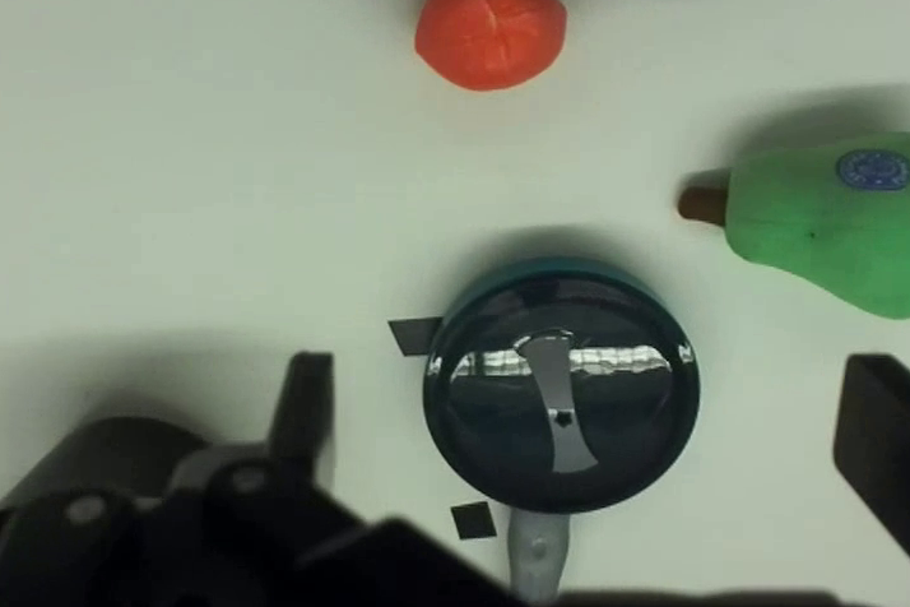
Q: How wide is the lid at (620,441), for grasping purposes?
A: It measures about 0.114 m.
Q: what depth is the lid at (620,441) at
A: Somewhere near 0.386 m.
